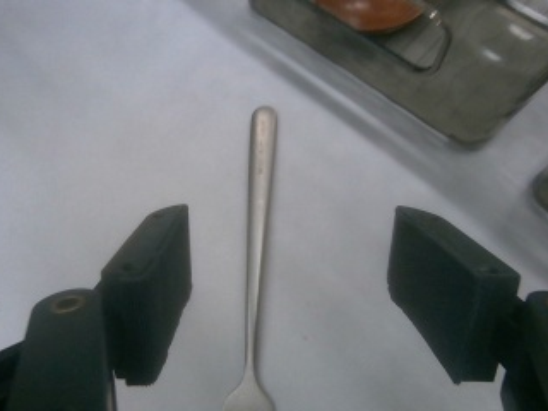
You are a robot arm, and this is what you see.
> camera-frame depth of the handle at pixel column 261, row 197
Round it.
~18 cm
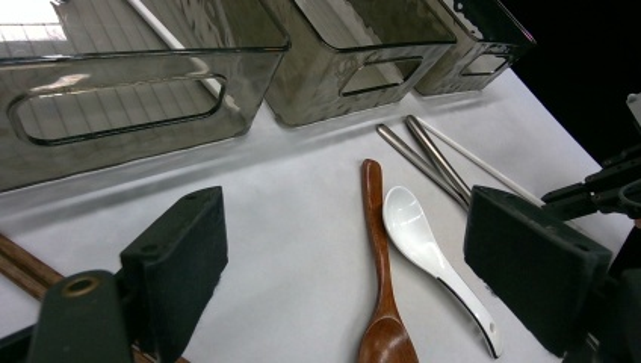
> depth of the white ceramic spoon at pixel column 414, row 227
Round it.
~23 cm
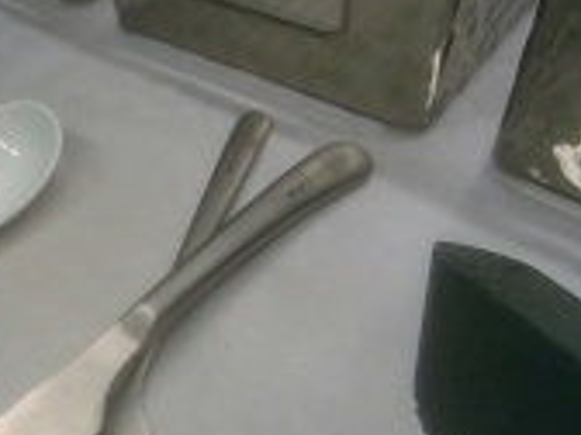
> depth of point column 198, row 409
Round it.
~21 cm
